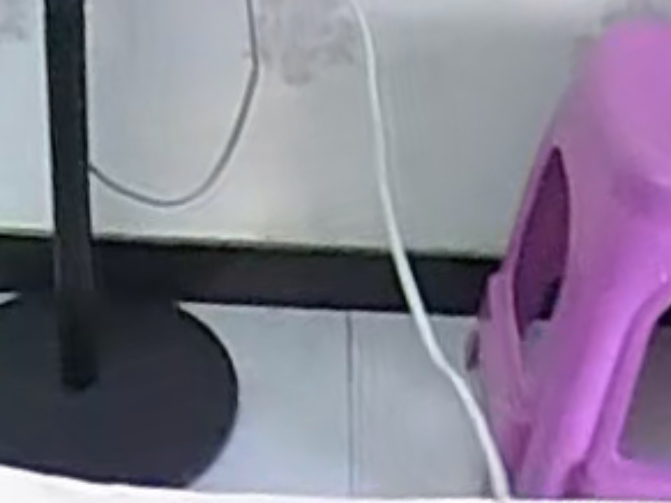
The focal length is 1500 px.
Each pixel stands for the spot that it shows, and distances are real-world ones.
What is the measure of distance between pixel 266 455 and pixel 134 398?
200mm

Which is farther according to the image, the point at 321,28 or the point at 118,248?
the point at 118,248

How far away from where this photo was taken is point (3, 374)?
1.820 metres

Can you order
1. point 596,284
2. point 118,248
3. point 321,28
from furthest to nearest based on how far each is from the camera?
1. point 118,248
2. point 321,28
3. point 596,284

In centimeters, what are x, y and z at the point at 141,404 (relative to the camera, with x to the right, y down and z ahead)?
(-24.1, 19.1, 186.7)

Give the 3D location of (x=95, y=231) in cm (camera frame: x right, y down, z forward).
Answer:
(-28.6, -2.3, 180.0)

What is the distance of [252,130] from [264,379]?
32.9 cm

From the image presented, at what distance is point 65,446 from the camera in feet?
6.045

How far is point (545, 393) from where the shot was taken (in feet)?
4.878

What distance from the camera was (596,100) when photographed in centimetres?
150.6

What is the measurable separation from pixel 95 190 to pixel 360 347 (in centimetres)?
36.9

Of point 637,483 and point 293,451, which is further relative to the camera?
point 293,451

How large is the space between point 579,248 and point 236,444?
23.35 inches

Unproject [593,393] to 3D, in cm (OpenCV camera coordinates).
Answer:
(24.5, 13.4, 142.1)

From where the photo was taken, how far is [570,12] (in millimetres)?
1754

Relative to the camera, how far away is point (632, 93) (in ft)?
5.026

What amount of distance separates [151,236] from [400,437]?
391 millimetres

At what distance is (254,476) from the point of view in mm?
1776

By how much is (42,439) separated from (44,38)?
20.72 inches

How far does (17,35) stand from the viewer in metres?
1.784

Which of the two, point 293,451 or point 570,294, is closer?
point 570,294

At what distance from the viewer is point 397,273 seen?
1877 mm

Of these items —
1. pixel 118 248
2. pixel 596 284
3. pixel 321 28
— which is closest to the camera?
pixel 596 284
